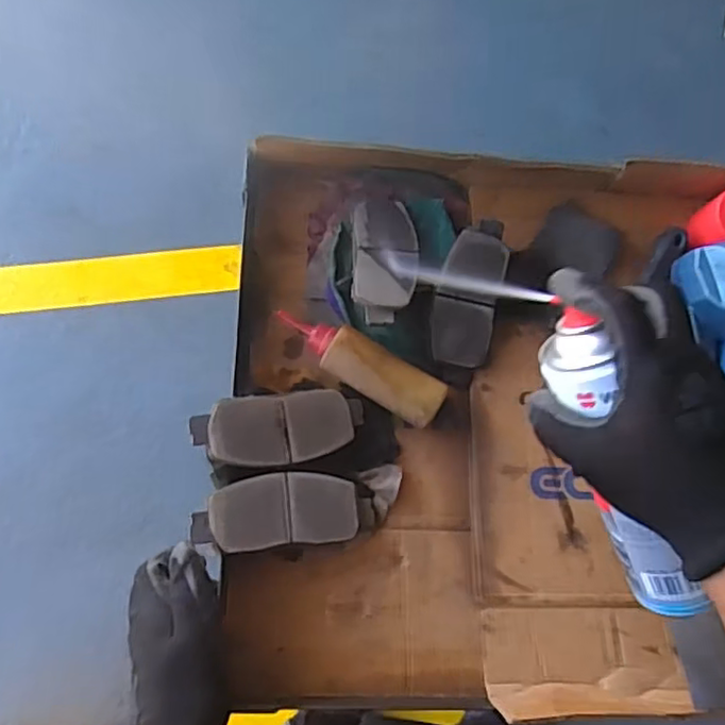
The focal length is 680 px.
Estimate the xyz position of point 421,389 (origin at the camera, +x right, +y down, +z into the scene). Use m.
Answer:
(0.049, 0.022, 0.560)

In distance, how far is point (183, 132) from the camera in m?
1.777

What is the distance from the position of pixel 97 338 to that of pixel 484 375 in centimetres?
116.6

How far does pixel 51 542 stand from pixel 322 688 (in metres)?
1.074

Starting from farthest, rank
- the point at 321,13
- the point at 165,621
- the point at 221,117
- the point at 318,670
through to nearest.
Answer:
the point at 321,13
the point at 221,117
the point at 318,670
the point at 165,621

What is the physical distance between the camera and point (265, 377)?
57.7 cm

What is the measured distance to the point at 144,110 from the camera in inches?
70.44

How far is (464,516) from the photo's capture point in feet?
1.884

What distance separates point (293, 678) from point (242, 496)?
5.85 inches

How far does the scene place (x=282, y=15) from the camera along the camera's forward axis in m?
1.983

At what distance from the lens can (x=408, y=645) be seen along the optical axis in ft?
1.762

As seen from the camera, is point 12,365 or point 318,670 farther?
point 12,365

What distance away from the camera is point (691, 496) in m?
0.340

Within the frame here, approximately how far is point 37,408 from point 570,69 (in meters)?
1.738

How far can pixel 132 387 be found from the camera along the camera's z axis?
5.076 feet

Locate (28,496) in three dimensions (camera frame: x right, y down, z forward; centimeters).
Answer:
(-69.6, 28.0, 140.7)

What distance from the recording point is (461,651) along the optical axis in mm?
544

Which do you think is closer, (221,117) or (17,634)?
(17,634)

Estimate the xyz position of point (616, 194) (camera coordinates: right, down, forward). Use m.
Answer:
(0.253, -0.168, 0.675)

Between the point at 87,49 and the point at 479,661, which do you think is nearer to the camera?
the point at 479,661

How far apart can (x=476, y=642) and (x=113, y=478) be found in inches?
44.92

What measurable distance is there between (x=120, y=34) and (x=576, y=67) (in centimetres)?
133.3

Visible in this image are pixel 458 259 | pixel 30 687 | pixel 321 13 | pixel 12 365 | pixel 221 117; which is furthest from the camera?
pixel 321 13
